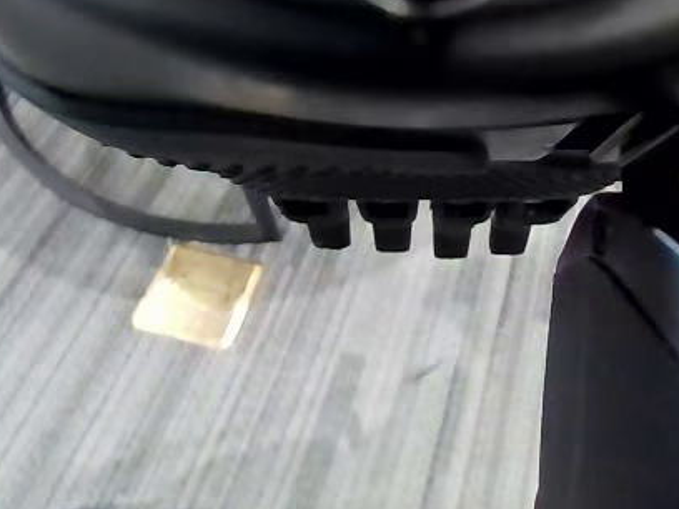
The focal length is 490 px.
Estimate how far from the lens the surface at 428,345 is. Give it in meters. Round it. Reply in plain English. It's about 0.60 m away.
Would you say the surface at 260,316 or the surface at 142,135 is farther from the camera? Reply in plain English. The surface at 260,316.
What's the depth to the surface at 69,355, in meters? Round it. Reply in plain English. It's roughly 0.62 m from the lens.
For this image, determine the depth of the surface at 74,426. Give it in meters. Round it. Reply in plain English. 0.59 m or so.
